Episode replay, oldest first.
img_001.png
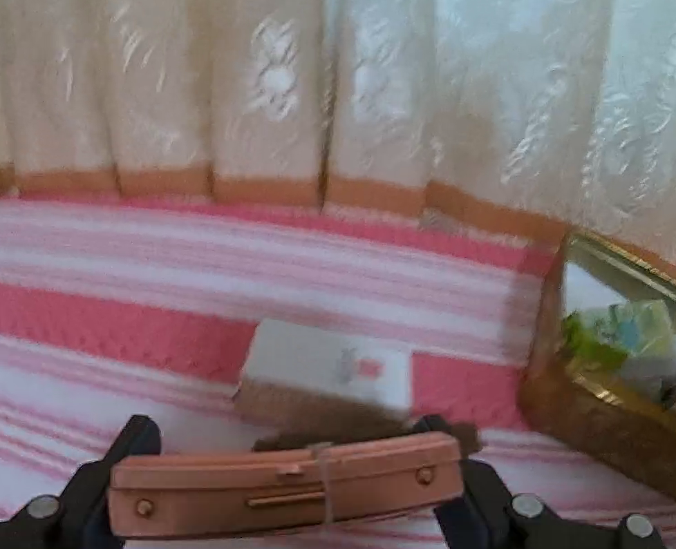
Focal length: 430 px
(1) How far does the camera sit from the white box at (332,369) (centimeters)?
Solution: 18.5 cm
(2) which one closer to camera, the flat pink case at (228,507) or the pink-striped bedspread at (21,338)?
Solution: the flat pink case
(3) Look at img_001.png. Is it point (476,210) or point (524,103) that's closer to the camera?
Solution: point (524,103)
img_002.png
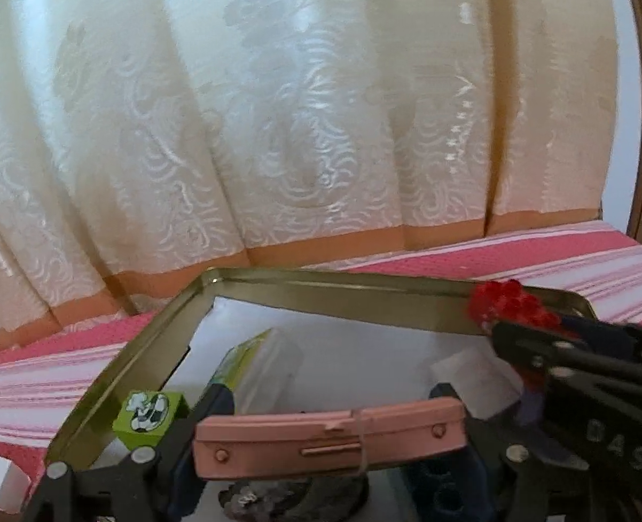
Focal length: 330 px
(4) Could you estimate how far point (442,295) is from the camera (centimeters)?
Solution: 20.6 cm
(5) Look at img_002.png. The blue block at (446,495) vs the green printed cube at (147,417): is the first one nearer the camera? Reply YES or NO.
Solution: YES
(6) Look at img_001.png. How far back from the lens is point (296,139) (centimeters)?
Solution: 33.0 cm
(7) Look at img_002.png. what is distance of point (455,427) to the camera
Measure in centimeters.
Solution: 7.4 cm
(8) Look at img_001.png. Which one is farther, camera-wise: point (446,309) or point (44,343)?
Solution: point (446,309)
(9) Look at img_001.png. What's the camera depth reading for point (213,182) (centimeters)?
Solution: 35.7 cm
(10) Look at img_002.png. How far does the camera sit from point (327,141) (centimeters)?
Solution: 26.7 cm
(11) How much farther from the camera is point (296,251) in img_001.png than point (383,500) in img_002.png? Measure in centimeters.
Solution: 19.8 cm
